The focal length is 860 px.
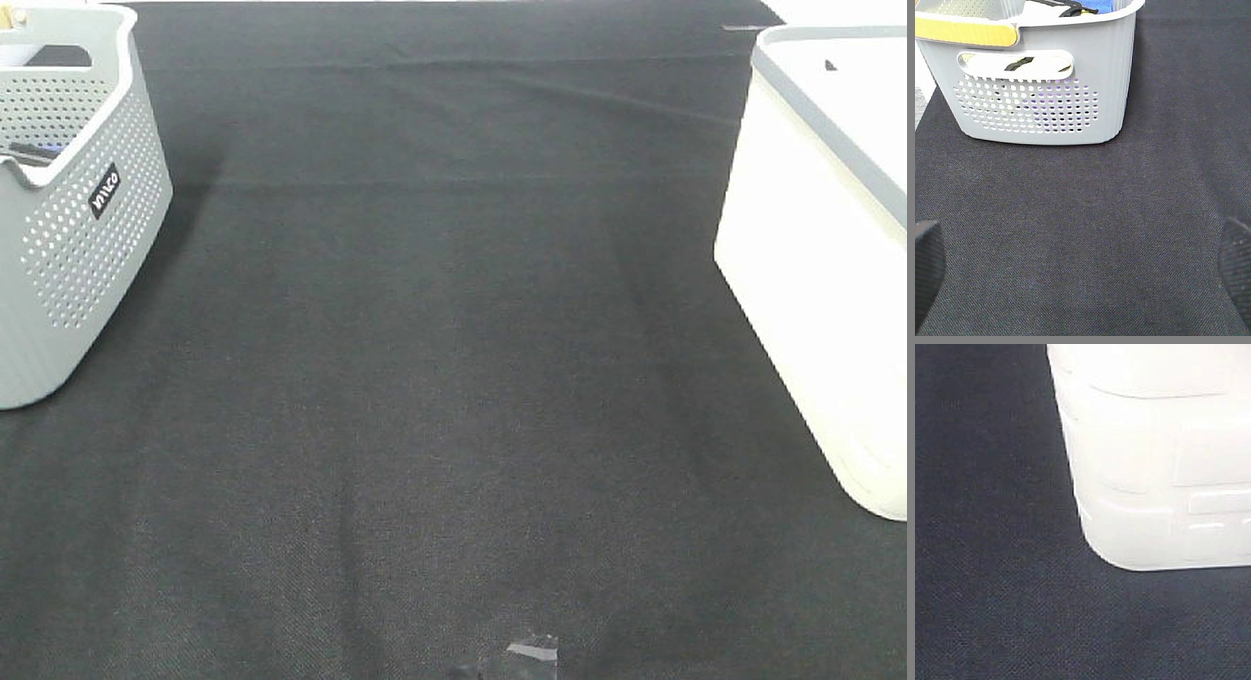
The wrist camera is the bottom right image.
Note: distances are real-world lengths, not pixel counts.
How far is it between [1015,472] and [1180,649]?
0.13m

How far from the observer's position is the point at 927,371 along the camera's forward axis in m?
0.49

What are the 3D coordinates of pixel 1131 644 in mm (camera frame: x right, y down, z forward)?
(21, 58, 377)

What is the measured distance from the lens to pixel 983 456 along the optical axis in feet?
1.47

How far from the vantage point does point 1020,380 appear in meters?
0.48

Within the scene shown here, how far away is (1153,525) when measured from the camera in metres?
0.36

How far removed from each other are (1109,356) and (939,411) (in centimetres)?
22.2

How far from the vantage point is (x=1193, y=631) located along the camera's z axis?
37.9 centimetres

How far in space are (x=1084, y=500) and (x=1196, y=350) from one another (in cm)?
11.4

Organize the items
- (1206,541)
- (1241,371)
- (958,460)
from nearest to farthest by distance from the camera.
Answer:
(1241,371), (1206,541), (958,460)

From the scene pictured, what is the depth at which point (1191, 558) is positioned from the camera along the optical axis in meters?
0.39

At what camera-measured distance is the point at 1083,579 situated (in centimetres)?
39.9

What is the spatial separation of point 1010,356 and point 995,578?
15.3cm

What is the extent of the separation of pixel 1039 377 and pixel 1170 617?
6.72 inches

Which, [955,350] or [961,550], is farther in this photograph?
[955,350]

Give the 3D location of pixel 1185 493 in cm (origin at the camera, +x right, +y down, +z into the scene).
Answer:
(3.9, -0.7, 33.2)

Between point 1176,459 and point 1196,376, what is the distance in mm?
48

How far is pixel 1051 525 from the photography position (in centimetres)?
41.9

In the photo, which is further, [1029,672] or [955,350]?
[955,350]

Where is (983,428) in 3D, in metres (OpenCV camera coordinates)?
(-0.053, -0.044, 0.462)

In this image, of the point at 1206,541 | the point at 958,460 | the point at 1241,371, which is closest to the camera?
the point at 1241,371

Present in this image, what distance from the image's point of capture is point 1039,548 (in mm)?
411
